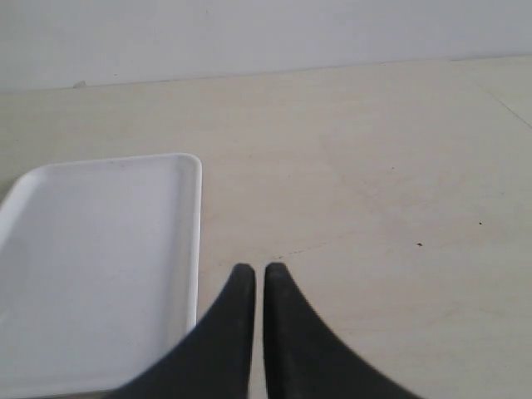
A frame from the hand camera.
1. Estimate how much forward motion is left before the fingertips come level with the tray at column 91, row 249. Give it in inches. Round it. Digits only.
8
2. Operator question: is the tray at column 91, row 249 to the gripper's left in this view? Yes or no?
yes
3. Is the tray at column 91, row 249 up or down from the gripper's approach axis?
down
